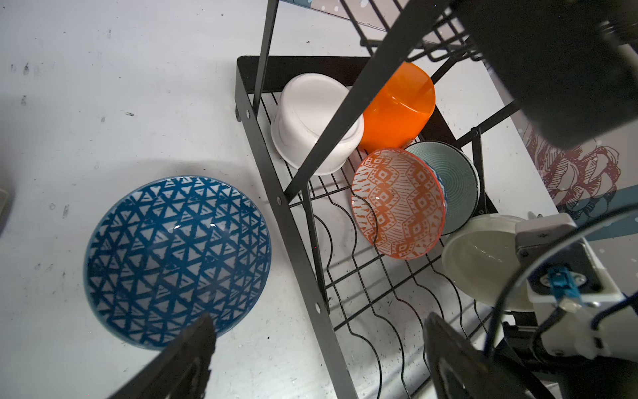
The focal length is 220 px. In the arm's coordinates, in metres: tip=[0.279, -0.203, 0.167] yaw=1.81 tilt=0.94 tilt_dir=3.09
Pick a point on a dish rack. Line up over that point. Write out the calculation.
Dish rack: at (294, 242)
Spot straight below the gripper: (260, 311)
Gap right in the image ≈ 0.021 m
Gap up in the image ≈ 0.059 m
Image right, in the arm's axes = (cos(yaw), sin(yaw)) = (cos(1.81), sin(1.81)) = (-0.237, 0.972)
Image up, in the arm's axes = (-sin(yaw), cos(yaw)) = (-0.972, -0.237)
Move = gap right · image right + gap up · image up = 0.021 · (-0.237, 0.972) + 0.059 · (-0.972, -0.237) = (-0.062, 0.006) m
New position = tip + move = (0.279, -0.203) + (-0.062, 0.006) = (0.217, -0.197) m
Distance to move = √((-0.062)² + 0.006²) = 0.062 m
Lined up before moving (within 0.02 m)? 0.062 ≥ 0.02, so no
